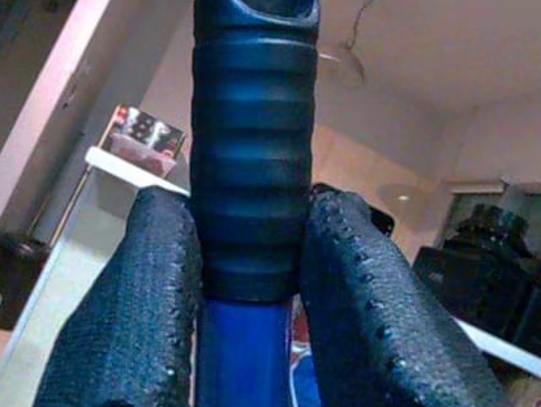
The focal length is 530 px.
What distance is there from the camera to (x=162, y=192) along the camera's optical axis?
97 millimetres

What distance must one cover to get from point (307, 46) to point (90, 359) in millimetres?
59

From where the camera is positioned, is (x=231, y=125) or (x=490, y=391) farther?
(x=231, y=125)

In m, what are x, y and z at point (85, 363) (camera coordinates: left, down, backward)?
(0.021, 0.018, -0.058)

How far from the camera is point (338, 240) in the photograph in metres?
0.085

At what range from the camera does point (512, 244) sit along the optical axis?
4.080ft

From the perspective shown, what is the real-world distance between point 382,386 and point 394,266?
0.018 metres

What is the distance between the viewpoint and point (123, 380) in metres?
0.056

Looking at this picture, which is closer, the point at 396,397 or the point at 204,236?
the point at 396,397

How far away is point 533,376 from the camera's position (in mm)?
1194

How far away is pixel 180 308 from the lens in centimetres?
6.6

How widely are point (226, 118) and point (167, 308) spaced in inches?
1.41

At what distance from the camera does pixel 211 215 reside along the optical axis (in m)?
0.092

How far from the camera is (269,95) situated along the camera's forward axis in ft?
0.281

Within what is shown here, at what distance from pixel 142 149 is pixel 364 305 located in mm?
1215

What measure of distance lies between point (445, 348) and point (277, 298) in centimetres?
3.6

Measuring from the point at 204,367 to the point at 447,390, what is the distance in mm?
50

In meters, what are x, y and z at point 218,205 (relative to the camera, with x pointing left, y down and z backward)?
(0.009, 0.000, -0.091)

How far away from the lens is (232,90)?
85 mm

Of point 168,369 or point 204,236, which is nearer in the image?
point 168,369

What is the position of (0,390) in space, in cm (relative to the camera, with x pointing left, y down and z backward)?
(61.0, 42.4, -115.0)
